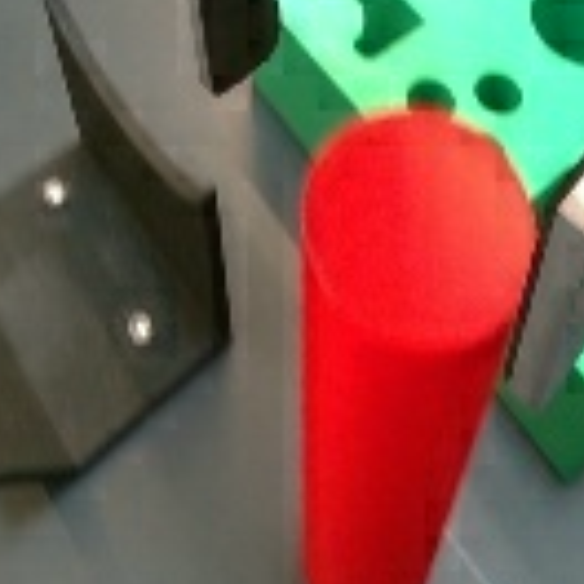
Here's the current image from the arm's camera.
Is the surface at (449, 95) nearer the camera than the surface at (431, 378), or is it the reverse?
The nearer one is the surface at (431, 378).
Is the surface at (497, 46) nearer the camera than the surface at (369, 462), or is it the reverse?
The nearer one is the surface at (369, 462).
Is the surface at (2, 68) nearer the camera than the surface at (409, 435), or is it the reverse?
The nearer one is the surface at (409, 435).
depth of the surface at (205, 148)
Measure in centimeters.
The depth is 36.6 cm.
